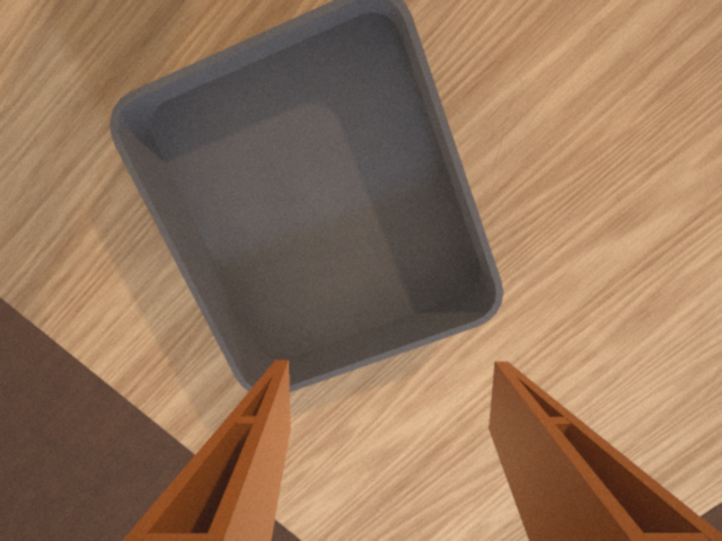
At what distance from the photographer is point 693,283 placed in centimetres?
25.3

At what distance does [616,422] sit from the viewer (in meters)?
0.28

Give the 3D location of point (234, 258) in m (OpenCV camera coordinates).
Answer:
(-0.062, -0.006, 0.250)

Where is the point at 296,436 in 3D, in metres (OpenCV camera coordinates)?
(-0.036, 0.091, 0.282)

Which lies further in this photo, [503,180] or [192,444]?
[192,444]

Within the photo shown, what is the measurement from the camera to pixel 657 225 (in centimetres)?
24.5

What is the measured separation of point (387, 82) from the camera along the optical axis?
8.88 inches

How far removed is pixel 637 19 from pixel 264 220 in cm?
18.5

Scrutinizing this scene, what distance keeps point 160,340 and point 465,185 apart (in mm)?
173

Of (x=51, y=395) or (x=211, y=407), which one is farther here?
(x=51, y=395)

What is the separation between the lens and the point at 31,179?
0.801 ft

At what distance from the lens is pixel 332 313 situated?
25.8 cm

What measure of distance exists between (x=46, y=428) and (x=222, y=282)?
1.37 metres

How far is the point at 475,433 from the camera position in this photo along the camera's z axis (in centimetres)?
28.0

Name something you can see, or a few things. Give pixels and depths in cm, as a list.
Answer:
- tray (314, 194): 24.0 cm

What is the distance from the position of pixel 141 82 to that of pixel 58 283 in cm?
10.9

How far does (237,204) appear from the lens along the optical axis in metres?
0.24

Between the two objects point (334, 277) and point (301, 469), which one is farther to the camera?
point (301, 469)
